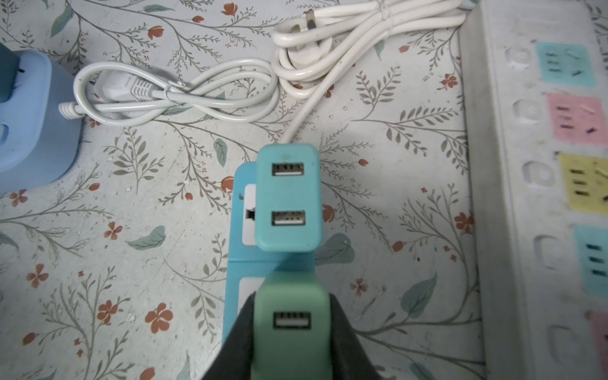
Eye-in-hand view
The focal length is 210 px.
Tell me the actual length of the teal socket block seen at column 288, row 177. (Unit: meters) 0.040m.
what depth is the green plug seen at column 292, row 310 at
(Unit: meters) 0.071m.
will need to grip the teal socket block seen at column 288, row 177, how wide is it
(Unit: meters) 0.025m.
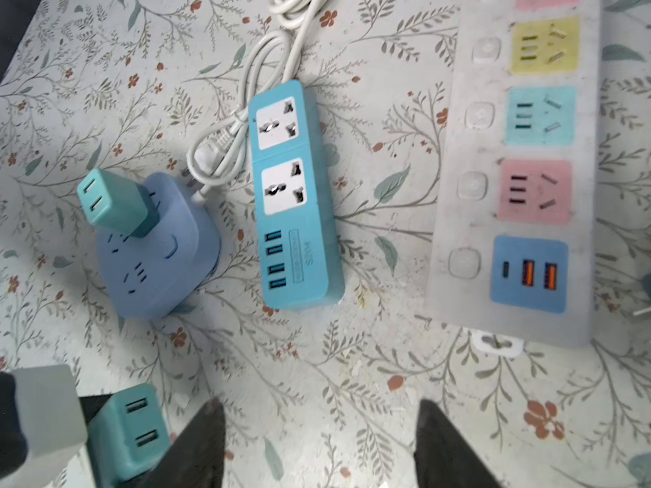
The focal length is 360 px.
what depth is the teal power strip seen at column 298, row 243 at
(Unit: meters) 0.240m.
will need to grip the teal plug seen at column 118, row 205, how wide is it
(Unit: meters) 0.042m.
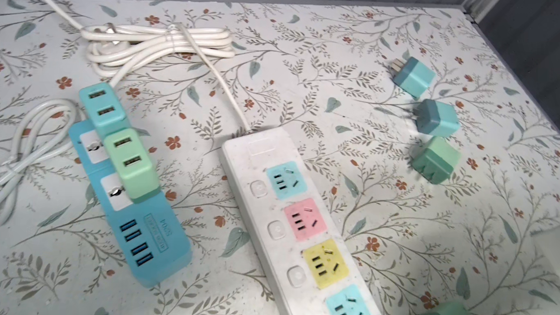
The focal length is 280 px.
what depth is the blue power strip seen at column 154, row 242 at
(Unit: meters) 0.229m.
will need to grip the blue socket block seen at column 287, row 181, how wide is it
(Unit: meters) 0.033m.
